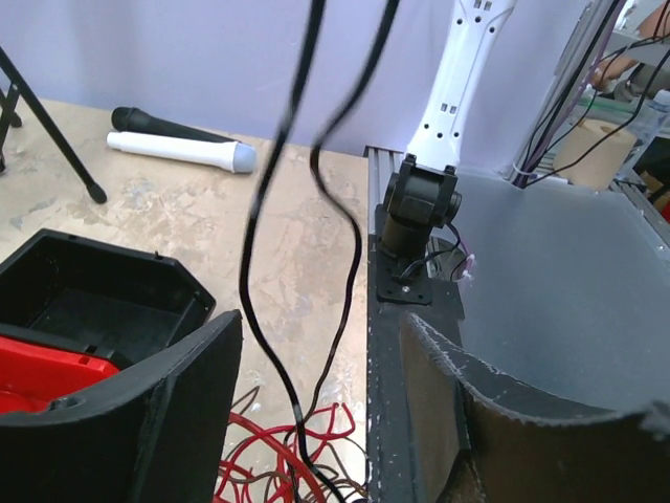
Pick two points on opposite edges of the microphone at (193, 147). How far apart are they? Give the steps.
True span ~ 23.7 cm
Endpoints: (110, 132), (256, 160)
Span in the image = sqrt((256 - 110)**2 + (160 - 132)**2) = 149 px
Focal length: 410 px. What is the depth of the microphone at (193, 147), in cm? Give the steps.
Distance from the camera = focal length * true span / span in the image = 410 * 23.7 / 149 = 65.2 cm
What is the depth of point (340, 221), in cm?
62.4
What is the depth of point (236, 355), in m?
0.13
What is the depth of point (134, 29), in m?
0.68
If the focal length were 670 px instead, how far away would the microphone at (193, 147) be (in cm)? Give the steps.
Distance from the camera = focal length * true span / span in the image = 670 * 23.7 / 149 = 106.6 cm
